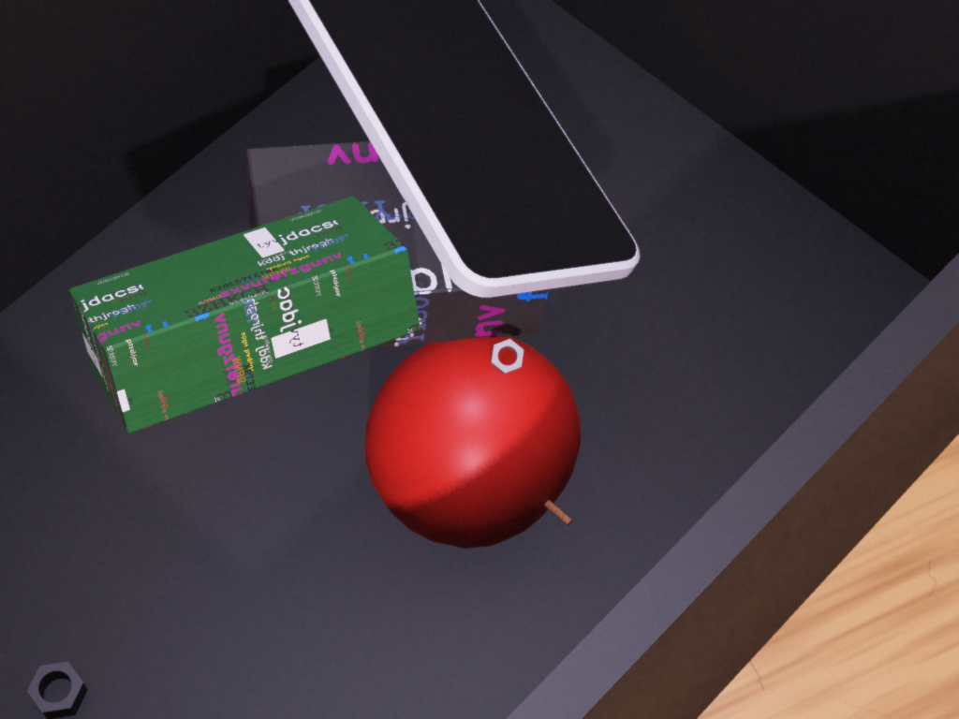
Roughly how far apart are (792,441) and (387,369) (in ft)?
0.752

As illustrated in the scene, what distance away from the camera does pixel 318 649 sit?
0.604 m

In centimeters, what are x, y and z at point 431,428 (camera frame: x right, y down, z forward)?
(-1.5, 2.2, 56.7)

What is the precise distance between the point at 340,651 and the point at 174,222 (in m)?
0.185

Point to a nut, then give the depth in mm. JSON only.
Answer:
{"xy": [49, 677], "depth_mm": 594}

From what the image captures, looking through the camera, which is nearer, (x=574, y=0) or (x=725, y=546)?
(x=725, y=546)

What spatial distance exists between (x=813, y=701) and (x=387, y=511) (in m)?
0.159

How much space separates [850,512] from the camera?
556 millimetres

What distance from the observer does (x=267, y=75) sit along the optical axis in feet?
2.298

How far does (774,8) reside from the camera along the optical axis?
0.630m

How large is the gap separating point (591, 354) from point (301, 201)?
13.6cm

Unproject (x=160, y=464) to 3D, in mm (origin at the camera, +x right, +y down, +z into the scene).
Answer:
(-113, 37, 636)

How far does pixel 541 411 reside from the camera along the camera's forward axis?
0.573 m

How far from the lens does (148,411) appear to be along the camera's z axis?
1.652ft

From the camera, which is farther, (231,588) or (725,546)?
(231,588)

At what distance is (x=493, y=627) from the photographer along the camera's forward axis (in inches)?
23.92

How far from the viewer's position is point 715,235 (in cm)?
68.2

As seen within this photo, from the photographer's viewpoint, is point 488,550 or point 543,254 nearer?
point 543,254
